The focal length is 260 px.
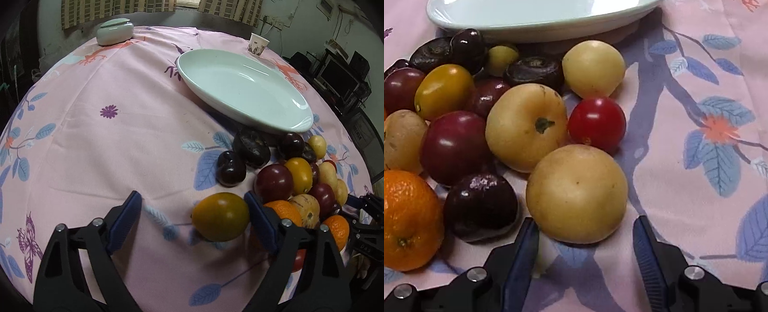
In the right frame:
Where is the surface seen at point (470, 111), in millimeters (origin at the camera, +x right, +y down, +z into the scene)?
(-61, -25, 143)

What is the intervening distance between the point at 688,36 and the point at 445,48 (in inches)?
8.16

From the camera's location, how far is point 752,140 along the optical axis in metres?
0.141

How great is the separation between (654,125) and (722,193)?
0.192ft

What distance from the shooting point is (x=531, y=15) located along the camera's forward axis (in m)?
0.223

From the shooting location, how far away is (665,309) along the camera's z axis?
0.065 m

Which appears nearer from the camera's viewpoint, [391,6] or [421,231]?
[421,231]

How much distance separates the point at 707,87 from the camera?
0.561 feet

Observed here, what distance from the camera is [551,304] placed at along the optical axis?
0.088 meters

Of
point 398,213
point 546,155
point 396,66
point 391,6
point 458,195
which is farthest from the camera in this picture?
point 391,6

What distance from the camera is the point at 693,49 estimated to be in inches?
7.69

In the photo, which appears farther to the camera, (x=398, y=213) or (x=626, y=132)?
(x=626, y=132)

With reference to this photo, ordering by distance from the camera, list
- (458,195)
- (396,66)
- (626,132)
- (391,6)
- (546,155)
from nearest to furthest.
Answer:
1. (458,195)
2. (546,155)
3. (626,132)
4. (396,66)
5. (391,6)

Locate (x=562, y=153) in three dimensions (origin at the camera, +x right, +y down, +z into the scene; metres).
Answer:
(-0.006, -0.001, 0.117)

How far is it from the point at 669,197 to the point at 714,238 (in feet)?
0.105

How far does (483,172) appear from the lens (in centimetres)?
11.9

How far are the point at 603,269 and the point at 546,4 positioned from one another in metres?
0.244

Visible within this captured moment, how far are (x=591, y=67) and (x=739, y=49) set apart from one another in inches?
5.89

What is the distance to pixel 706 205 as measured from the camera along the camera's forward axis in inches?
4.84

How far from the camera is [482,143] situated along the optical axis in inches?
4.92

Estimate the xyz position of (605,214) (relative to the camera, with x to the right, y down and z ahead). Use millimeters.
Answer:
(12, 24, 104)

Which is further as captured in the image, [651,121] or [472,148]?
[651,121]

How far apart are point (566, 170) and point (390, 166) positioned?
0.324 ft
